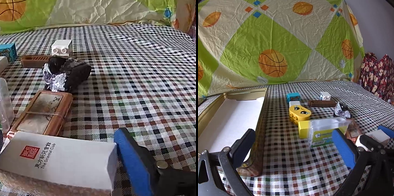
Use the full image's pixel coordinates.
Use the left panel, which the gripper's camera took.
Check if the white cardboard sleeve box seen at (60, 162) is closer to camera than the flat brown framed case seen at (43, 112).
yes
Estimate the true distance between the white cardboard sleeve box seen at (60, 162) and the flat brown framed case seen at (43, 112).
Around 7.1 cm, point to point.
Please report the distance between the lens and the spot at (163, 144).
Somewhere near 14.6 cm.
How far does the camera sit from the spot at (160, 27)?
The camera is 49.2 cm from the spot at (160, 27).
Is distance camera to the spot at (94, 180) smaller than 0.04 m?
no
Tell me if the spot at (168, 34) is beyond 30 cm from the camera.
yes
